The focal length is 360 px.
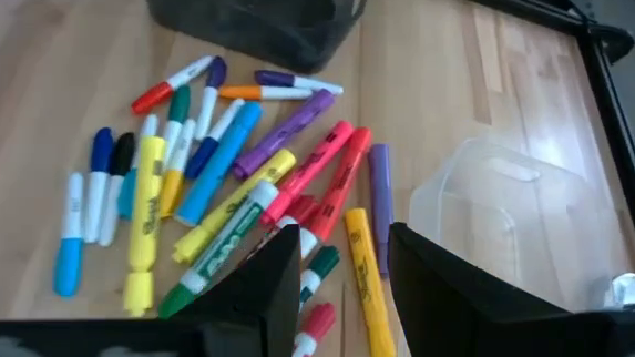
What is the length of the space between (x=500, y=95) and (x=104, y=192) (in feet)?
1.419

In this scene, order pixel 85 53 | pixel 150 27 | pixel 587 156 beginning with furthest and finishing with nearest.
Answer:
pixel 587 156, pixel 150 27, pixel 85 53

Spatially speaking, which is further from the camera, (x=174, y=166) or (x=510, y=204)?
(x=510, y=204)

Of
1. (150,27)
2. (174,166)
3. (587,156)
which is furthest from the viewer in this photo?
(587,156)

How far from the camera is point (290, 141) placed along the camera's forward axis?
32.7 centimetres

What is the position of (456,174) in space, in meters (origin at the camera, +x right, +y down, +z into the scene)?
(0.142, -0.004, 0.371)

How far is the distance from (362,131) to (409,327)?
263mm

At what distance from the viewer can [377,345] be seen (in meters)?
0.273

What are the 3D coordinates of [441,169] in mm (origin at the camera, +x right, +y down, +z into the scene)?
(126, -10, 367)

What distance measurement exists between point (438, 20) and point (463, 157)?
19.6 cm

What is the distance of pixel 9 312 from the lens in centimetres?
22.1

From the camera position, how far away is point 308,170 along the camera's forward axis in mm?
306

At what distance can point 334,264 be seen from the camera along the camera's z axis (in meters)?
0.286

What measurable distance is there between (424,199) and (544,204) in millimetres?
151

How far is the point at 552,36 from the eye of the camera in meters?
0.525

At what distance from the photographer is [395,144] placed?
36.1 cm

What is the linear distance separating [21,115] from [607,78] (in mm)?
674

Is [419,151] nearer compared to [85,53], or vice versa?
[85,53]

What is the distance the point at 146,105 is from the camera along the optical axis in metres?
0.294

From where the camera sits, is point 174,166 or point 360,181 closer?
point 174,166

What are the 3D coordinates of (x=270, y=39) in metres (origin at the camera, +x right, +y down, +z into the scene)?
(-0.042, -0.127, 0.329)

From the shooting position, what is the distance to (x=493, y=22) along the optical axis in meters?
0.494

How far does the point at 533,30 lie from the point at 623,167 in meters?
0.223
